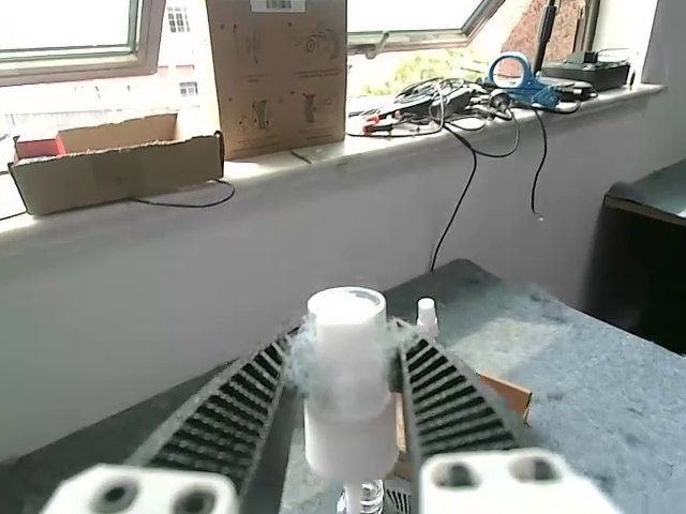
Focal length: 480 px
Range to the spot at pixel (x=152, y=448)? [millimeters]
Around 88 mm

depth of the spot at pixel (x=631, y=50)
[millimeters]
Around 1329 mm

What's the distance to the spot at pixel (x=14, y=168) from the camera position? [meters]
Around 0.419 m

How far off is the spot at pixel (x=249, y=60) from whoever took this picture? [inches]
Around 22.9 in

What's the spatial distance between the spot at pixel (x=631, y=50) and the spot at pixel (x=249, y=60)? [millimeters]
Around 1220 mm

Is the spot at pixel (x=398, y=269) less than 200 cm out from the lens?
Yes

